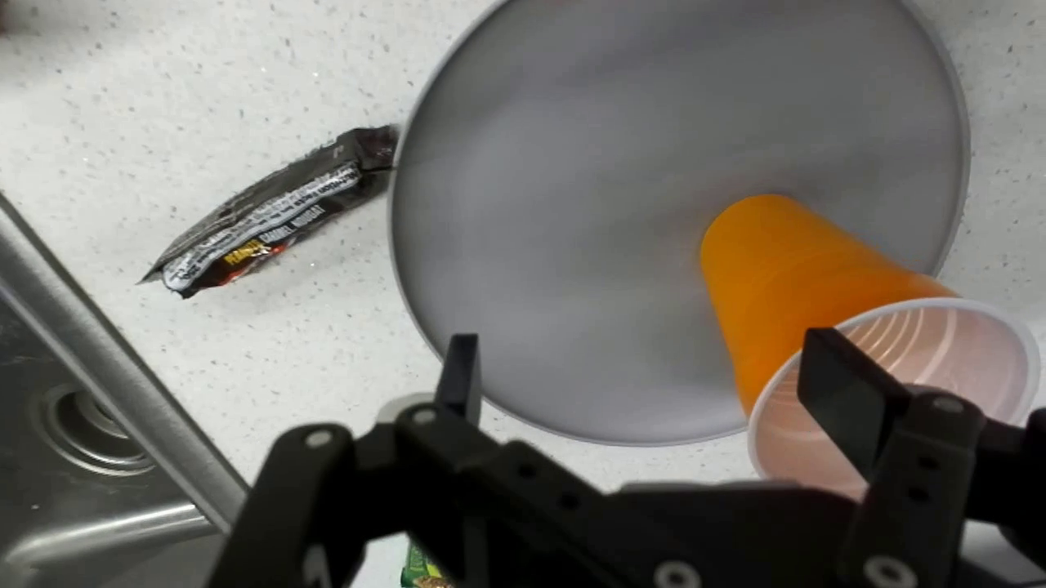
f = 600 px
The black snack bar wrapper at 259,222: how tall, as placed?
1.2 in

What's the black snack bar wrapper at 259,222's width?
1.2 in

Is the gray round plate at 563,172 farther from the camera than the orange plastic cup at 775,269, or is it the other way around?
the gray round plate

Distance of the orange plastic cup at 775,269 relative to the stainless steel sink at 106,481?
25.9 in

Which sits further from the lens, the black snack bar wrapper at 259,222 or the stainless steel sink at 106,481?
the stainless steel sink

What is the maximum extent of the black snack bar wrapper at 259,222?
5.1 in

